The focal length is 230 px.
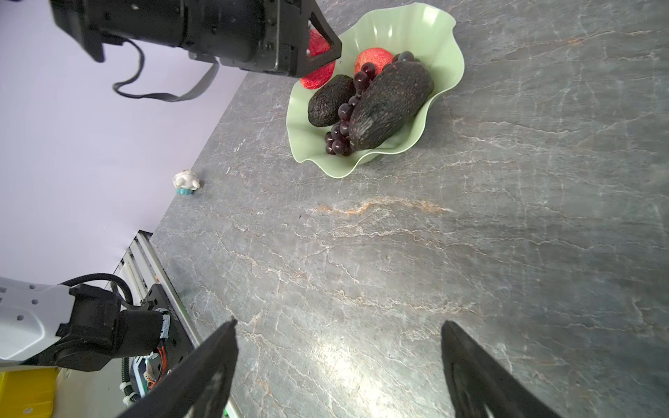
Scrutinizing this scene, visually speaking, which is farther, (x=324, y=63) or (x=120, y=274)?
(x=120, y=274)

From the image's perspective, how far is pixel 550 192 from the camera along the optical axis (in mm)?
201

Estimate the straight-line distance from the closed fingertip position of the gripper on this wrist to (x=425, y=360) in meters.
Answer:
0.16

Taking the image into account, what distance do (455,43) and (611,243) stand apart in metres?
0.20

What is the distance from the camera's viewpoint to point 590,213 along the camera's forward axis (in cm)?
18.4

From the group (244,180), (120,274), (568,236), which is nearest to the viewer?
(568,236)

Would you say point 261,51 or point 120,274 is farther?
point 120,274

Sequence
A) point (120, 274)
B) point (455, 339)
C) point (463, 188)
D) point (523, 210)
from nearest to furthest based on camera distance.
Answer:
point (455, 339) < point (523, 210) < point (463, 188) < point (120, 274)

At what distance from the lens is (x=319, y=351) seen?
25.4 cm

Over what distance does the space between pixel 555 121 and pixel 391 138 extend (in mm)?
150

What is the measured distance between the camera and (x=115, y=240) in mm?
592

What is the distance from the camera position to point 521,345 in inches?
6.96

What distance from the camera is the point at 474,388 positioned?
0.07 metres

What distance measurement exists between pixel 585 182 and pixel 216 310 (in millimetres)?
458

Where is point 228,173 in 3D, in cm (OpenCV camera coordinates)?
(-23.0, -5.4, 49.1)

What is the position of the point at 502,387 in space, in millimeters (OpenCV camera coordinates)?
(43, 46, 61)

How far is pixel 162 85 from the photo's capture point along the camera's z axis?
0.56 meters

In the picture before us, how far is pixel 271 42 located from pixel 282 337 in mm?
292

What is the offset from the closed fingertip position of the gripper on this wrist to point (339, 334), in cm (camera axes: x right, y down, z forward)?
(0.3, 8.3, 15.5)

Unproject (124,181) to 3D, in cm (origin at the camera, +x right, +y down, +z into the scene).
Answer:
(-51.4, -4.5, 56.4)

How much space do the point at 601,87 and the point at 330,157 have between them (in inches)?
10.28

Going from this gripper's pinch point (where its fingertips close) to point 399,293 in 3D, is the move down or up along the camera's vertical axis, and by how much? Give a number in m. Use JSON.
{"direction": "down", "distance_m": 0.036}

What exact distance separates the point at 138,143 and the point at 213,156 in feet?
0.61

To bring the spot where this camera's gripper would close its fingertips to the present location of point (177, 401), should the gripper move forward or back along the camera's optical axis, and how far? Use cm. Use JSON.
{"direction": "back", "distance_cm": 3.3}

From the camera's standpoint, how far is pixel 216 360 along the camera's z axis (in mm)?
79

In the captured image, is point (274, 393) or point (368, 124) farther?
point (274, 393)

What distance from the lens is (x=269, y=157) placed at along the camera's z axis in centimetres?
43.3
